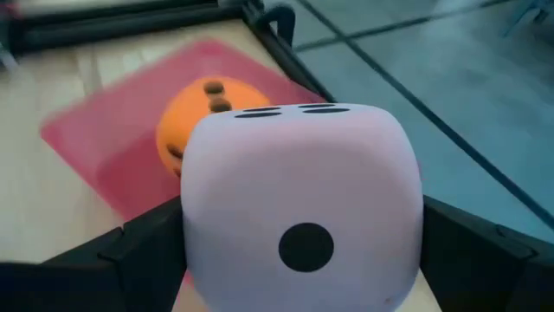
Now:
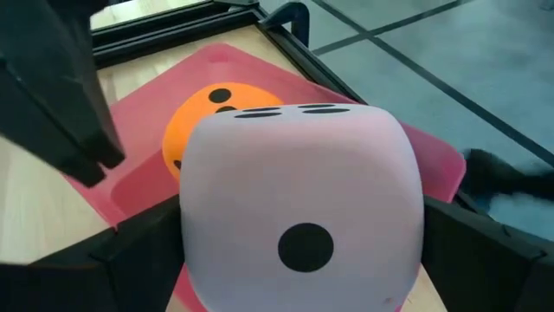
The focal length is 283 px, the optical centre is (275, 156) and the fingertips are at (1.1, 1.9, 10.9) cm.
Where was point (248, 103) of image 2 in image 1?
[240, 99]
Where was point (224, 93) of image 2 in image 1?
[217, 88]
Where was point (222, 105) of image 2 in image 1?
[217, 100]
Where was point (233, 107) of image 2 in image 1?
[228, 102]
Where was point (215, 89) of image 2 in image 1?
[209, 83]
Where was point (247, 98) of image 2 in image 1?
[239, 94]
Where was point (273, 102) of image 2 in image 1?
[262, 100]
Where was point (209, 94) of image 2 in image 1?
[204, 88]
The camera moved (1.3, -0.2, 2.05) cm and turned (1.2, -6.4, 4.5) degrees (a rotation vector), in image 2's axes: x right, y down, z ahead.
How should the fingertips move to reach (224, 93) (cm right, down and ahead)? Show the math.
Same point in image 1: (217, 88)
Lens distortion: small
Corrected for the turn = (217, 88) rotated by (-1.2, 6.4, -4.5) degrees = (245, 99)
Shift in x = 245 − 224 = 21 px
Pixels from centre = 245 − 275 = -30 px
Depth = (focal length × move right − pixels from centre × move ahead) / shift = (283 × 1.3 − (-30) × 2.05) / 21 = (367.9 − (-61.5)) / 21 = 429.4 / 21 = 20.4 cm
Right of the camera = (x − centre x) × depth / focal length = (224 − 275) × 20.4 / 283 = -3.7 cm
Down from the camera = (y − centre y) × depth / focal length = (93 − 156) × 20.4 / 283 = -4.5 cm
Offset = (right, down, depth) − fingertips = (-3.7, -4.5, 20.4) − (1.1, 1.9, 10.9) = (-4.8, -6.4, 9.5) cm
Between the fingers? no
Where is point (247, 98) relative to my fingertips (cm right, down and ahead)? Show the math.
Same point in image 1: (239, 94)
Lens distortion: small
Corrected for the turn = (239, 94) rotated by (-1.2, 6.4, -4.5) degrees = (266, 102)
Shift in x = 266 − 247 = 19 px
Pixels from centre = 266 − 275 = -9 px
Depth = (focal length × move right − pixels from centre × move ahead) / shift = (283 × 1.3 − (-9) × 2.05) / 19 = (367.9 − (-18.45)) / 19 = 386.35 / 19 = 20.3 cm
Right of the camera = (x − centre x) × depth / focal length = (247 − 275) × 20.3 / 283 = -2.0 cm
Down from the camera = (y − centre y) × depth / focal length = (98 − 156) × 20.3 / 283 = -4.2 cm
Offset = (right, down, depth) − fingertips = (-2.0, -4.2, 20.3) − (1.1, 1.9, 10.9) = (-3.1, -6.1, 9.4) cm
Between the fingers? no
